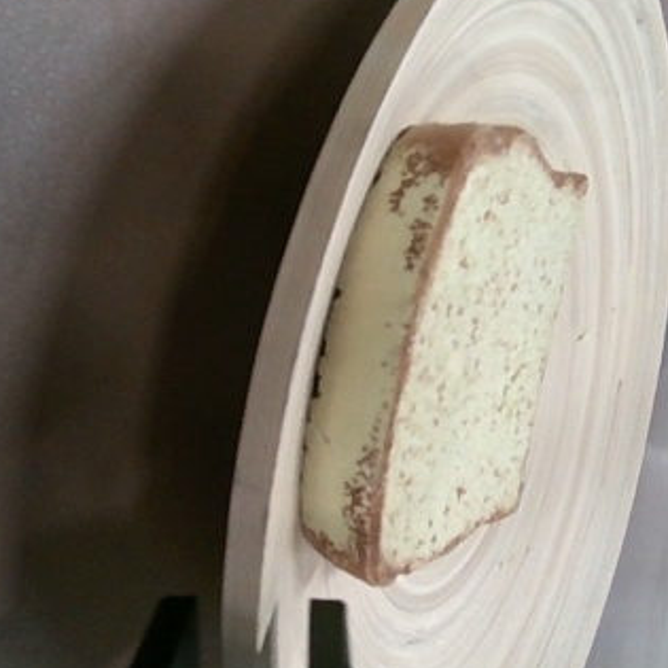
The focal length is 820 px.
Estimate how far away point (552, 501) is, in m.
0.345
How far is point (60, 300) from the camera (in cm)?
14.7
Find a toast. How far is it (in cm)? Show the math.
Position in the image: (444, 359)
Edge pixels: (382, 583), (487, 127)
Apparent size = sqrt((487 - 382)^2 + (583 - 127)^2) = 468 px
Real size ≈ 10.0 cm
Depth = focal length * real size / apparent size = 820 * 10.0 / 468 = 17.5 cm
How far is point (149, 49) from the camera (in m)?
0.154
